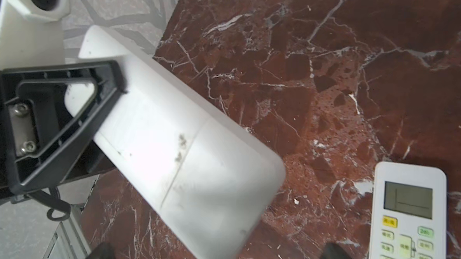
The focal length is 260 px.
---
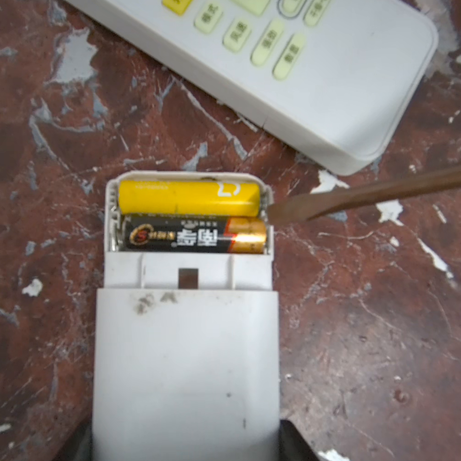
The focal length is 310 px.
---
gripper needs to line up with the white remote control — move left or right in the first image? right
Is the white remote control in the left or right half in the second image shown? right
